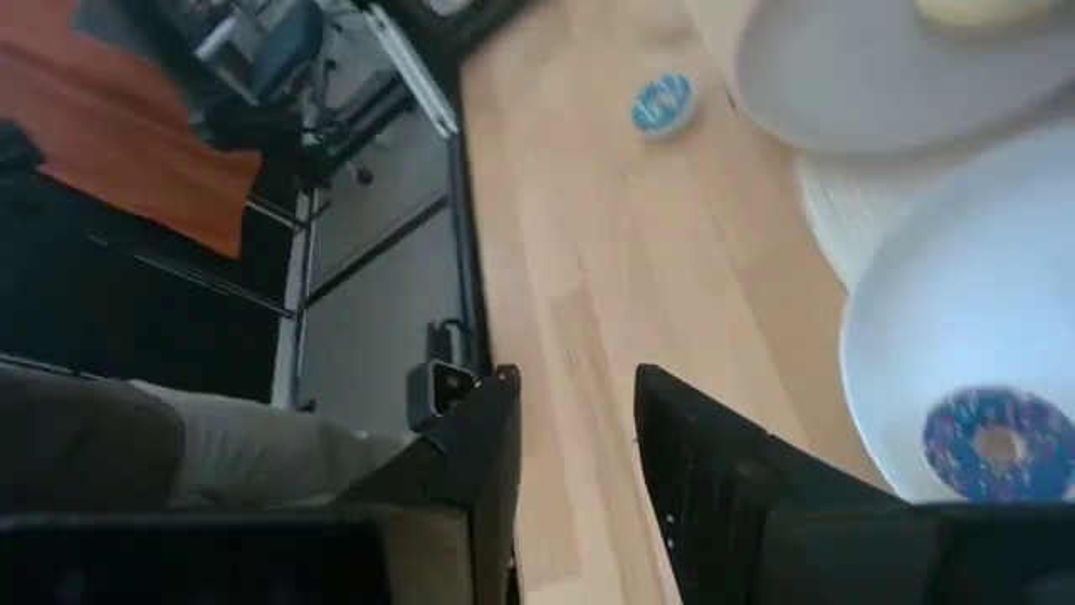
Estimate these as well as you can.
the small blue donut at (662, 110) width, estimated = 45mm
